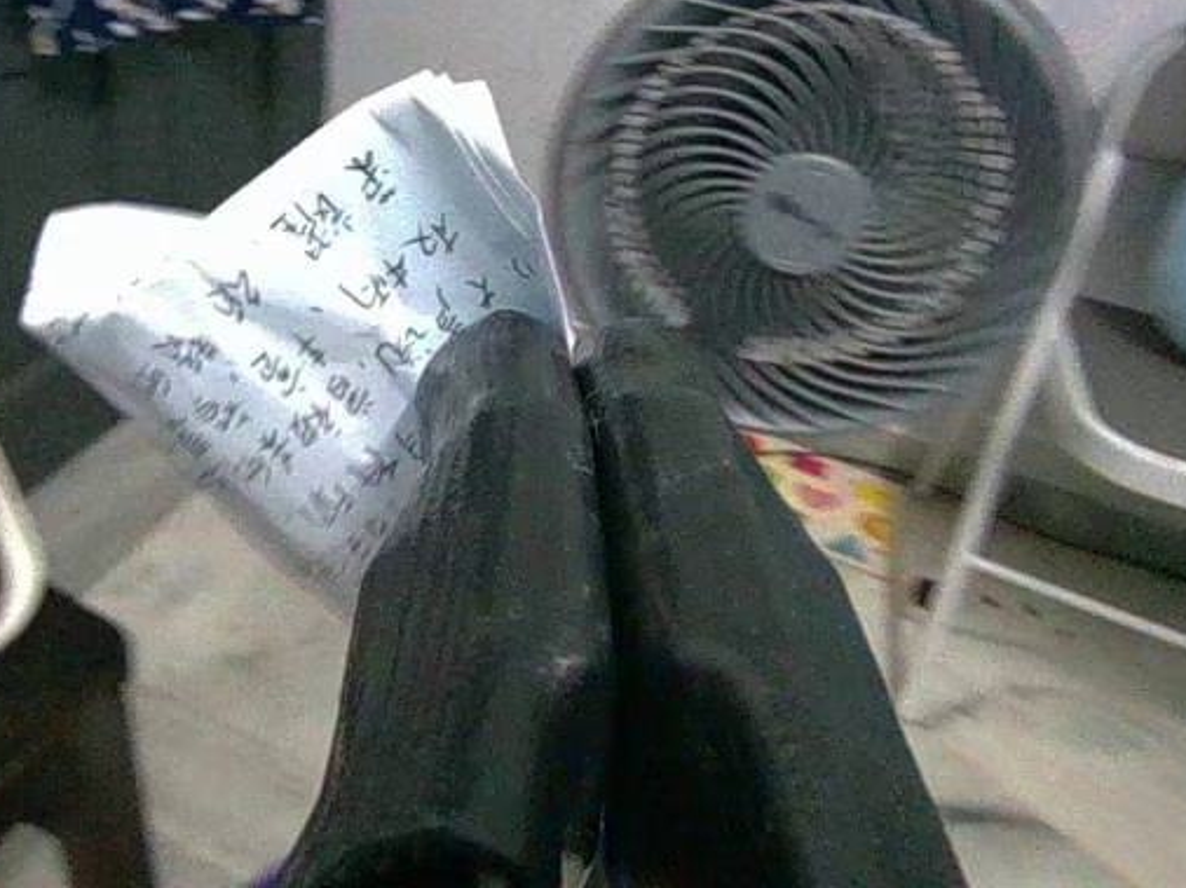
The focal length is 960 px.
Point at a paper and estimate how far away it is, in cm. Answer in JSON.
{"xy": [266, 331], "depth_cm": 10.3}
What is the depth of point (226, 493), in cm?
10.8
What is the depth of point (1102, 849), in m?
0.89
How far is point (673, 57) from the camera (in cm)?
47.0
